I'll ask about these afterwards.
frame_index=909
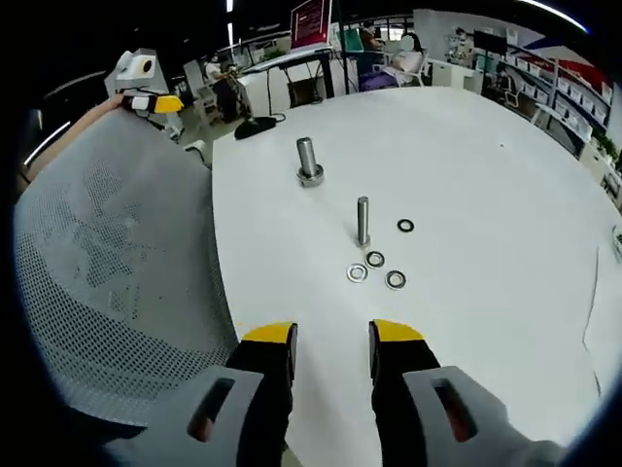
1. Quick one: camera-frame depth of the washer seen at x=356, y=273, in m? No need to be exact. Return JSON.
{"estimate_m": 0.19}
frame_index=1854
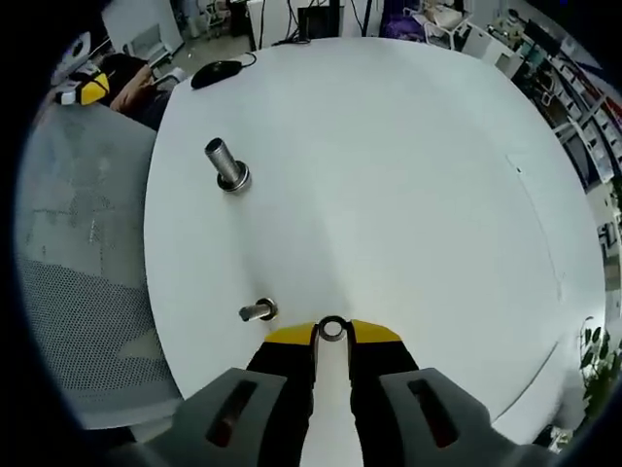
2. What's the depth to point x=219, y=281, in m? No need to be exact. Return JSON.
{"estimate_m": 0.18}
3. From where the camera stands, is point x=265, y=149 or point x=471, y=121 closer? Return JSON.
{"estimate": "point x=265, y=149"}
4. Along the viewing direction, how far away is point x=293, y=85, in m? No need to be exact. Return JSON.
{"estimate_m": 0.27}
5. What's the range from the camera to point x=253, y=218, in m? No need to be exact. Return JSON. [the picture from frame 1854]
{"estimate_m": 0.20}
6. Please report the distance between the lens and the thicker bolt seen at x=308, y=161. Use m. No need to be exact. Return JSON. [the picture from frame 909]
{"estimate_m": 0.25}
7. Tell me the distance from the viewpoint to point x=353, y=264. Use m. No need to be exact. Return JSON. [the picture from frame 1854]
{"estimate_m": 0.19}
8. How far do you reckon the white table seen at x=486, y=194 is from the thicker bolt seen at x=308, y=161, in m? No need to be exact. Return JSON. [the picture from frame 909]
{"estimate_m": 0.26}
